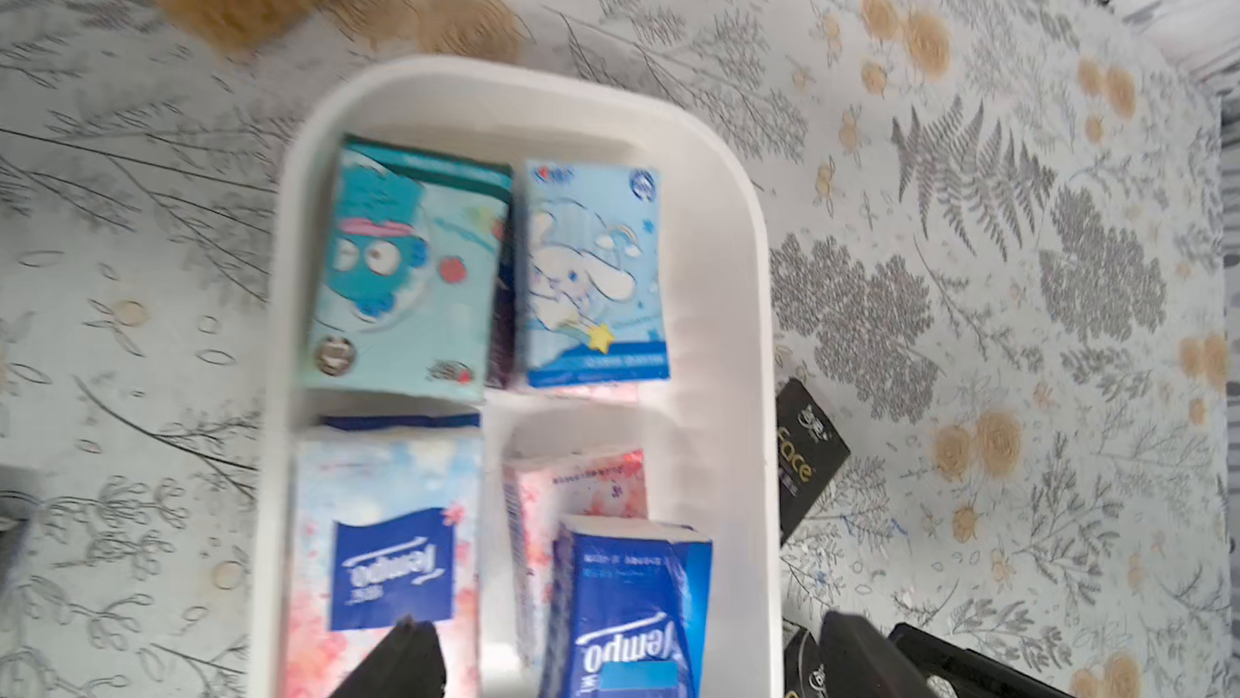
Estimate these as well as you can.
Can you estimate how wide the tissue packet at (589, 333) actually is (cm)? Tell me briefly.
I'd put it at 4.8 cm.

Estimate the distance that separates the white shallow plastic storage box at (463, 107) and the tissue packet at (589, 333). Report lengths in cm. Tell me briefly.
Around 8.3 cm, point to point.

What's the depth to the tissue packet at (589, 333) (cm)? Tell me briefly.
It's about 19.4 cm away.

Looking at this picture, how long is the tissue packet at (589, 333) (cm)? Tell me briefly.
Somewhere around 7.0 cm.

